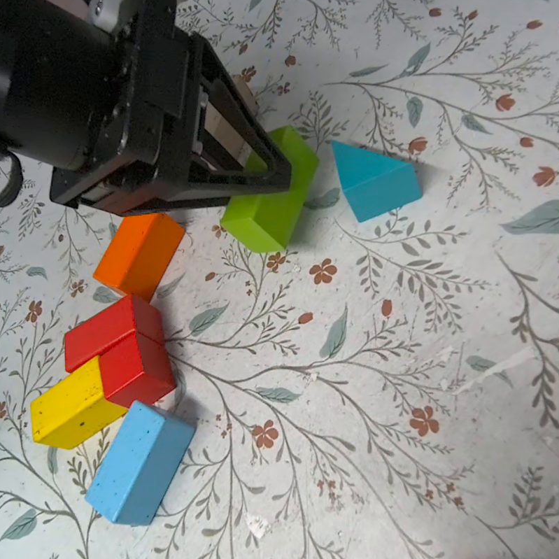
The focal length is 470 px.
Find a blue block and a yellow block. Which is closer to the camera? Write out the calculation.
Blue block: at (136, 473), depth ~ 25.1 cm
Yellow block: at (71, 411), depth ~ 28.7 cm
Depths: 25.1 < 28.7
Closer: blue block
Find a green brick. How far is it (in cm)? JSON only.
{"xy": [257, 219], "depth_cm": 25.3}
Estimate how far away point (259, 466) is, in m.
0.257
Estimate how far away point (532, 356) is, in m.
0.222
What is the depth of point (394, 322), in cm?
25.6
